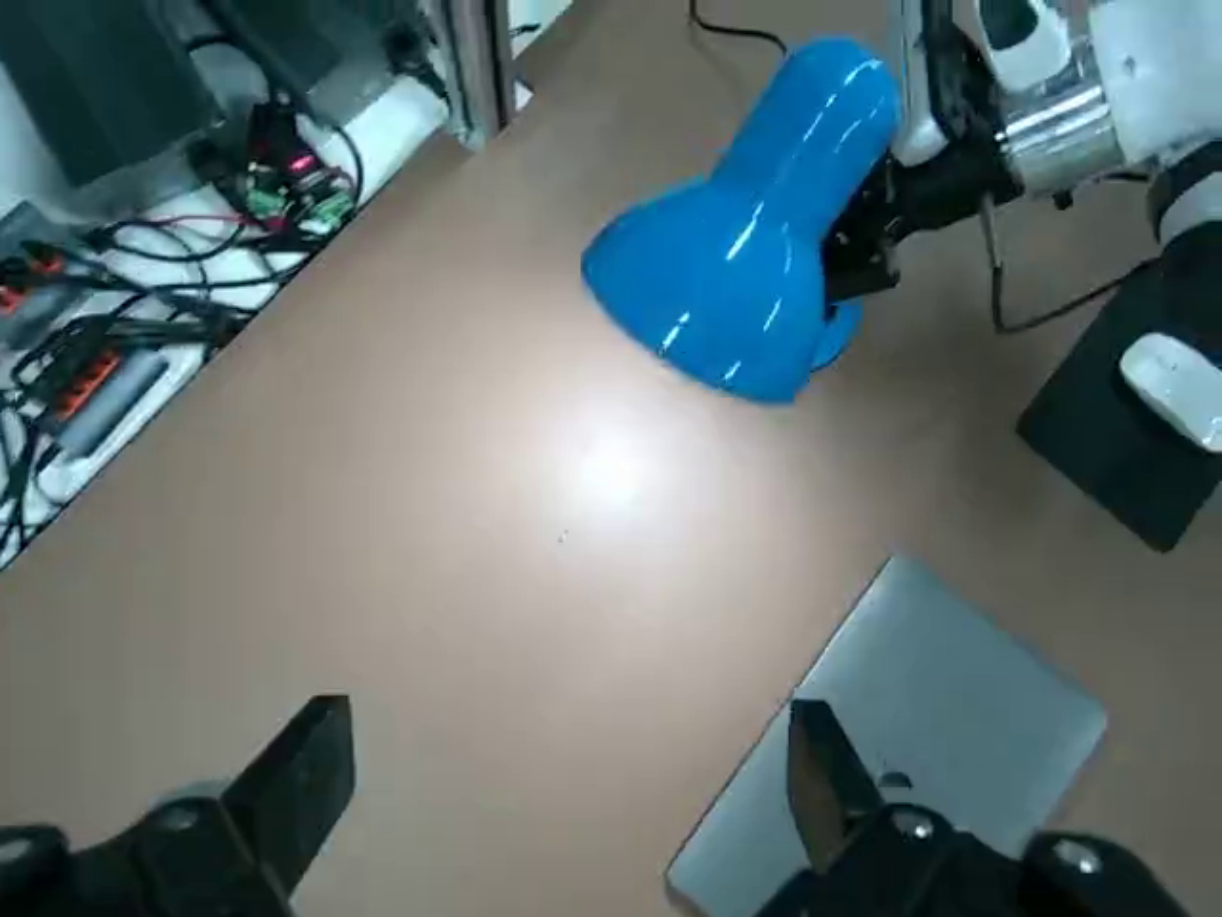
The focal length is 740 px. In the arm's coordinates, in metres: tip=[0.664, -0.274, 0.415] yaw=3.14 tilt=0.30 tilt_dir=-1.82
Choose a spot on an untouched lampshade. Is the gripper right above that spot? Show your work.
Untouched lampshade: at (736, 260)
Spot straight below the gripper: (572, 627)
Gap right in the image ≈ 0.062 m
Gap up in the image ≈ 0.149 m
Image right, in the arm's axes = (cos(yaw), sin(yaw)) = (cos(3.14), sin(3.14)) = (-1.000, 0.002)
Image up, in the arm's axes = (-sin(yaw), cos(yaw)) = (-0.002, -1.000)
Move = gap right · image right + gap up · image up = 0.062 · (-1.000, 0.002) + 0.149 · (-0.002, -1.000) = (-0.062, -0.149) m
New position = tip + move = (0.664, -0.274) + (-0.062, -0.149) = (0.602, -0.423) m
Distance to move = √((-0.062)² + (-0.149)²) = 0.161 m
Lined up (within 0.02 m)? 0.161 ≥ 0.02, so no
